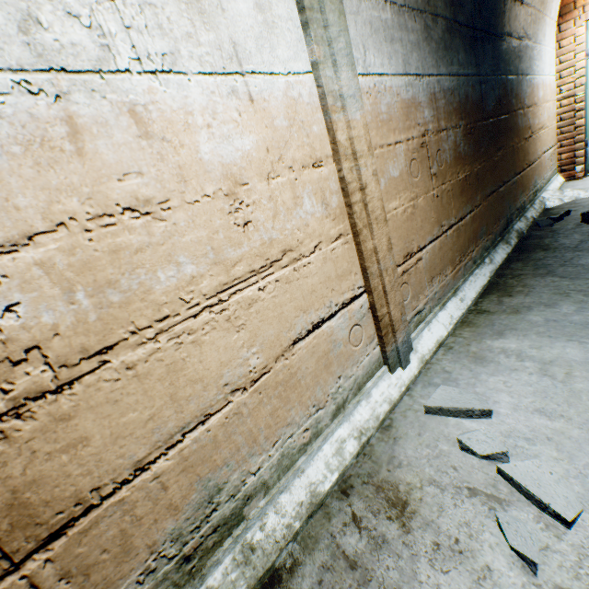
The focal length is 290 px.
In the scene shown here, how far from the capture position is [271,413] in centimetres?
113

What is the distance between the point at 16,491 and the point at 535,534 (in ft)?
4.55

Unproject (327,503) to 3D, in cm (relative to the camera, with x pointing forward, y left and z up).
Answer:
(121, -13, -86)

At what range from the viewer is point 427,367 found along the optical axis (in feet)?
5.82

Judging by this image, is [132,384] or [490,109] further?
[490,109]

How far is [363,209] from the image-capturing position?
1395 mm

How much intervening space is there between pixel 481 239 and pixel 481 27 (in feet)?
5.61

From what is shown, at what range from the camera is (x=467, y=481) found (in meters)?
1.12

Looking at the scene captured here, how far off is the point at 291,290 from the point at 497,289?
2.03 meters

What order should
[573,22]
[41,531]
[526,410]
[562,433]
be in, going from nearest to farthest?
[41,531], [562,433], [526,410], [573,22]

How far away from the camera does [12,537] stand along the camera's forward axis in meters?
0.66

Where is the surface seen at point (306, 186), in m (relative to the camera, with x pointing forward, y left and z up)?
(1.20, -0.05, 0.44)

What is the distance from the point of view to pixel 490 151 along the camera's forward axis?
8.79 ft

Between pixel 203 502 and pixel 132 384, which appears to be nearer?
pixel 132 384

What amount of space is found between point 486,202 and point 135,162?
2891 mm

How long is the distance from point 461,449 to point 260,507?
0.85m

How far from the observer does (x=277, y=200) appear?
1106 millimetres

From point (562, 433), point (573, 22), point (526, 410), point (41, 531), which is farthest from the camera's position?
point (573, 22)

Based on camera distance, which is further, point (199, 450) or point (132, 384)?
point (199, 450)

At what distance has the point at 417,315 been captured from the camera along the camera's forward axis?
1881mm

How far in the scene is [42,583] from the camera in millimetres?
698

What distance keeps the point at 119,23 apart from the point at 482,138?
2791 millimetres

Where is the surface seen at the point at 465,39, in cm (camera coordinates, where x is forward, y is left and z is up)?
(219, -127, 190)
